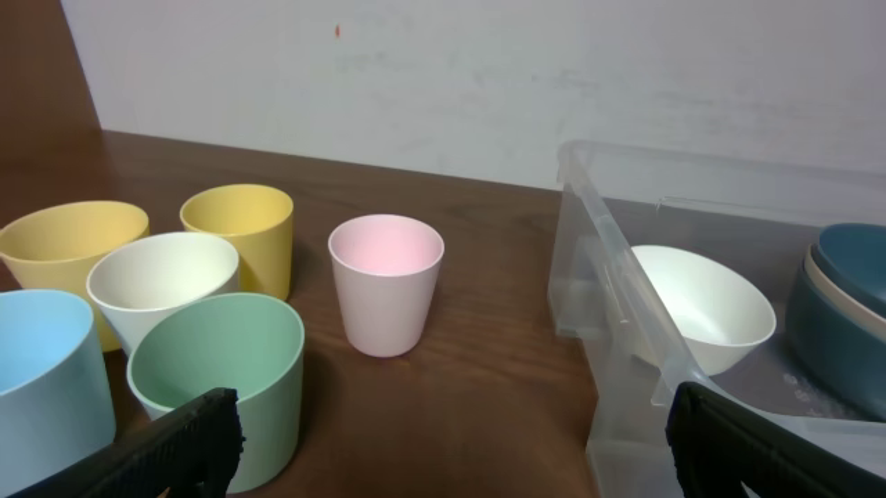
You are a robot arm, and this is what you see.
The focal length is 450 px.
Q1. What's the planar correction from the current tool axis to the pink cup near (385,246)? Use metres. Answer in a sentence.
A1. Aligning the claw with the pink cup near (385,246) in the gripper's own frame takes 0.046 m left and 0.076 m down.

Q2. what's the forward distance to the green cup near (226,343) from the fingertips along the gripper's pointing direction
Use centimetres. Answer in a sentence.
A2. The gripper's remaining advance to be level with the green cup near (226,343) is 13.3 cm.

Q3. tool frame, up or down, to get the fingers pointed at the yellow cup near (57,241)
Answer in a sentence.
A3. In gripper coordinates, pointing straight at the yellow cup near (57,241) requires the gripper to move down.

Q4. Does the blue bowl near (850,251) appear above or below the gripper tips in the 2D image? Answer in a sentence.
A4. The blue bowl near (850,251) appears above the gripper tips in the 2D image.

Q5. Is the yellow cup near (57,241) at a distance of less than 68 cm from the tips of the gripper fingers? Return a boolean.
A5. True

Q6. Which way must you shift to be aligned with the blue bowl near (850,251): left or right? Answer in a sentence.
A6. In the photo, the blue bowl near (850,251) is found to the right of the gripper.

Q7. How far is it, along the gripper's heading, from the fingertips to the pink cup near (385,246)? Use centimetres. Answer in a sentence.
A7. The axial distance from the jaws to the pink cup near (385,246) is 23.7 cm.

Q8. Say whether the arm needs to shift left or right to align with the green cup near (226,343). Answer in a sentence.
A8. Compared with the jaws, the green cup near (226,343) is off to the left.

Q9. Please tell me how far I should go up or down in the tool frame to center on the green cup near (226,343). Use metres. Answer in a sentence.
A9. The up/down offset of the green cup near (226,343) from the tool axis, in the gripper frame, is 0.087 m down.

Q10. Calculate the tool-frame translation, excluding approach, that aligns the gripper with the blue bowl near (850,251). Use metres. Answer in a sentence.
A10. The alignment correction needed for the blue bowl near (850,251) in the gripper's frame is 0.300 m right and 0.074 m down.

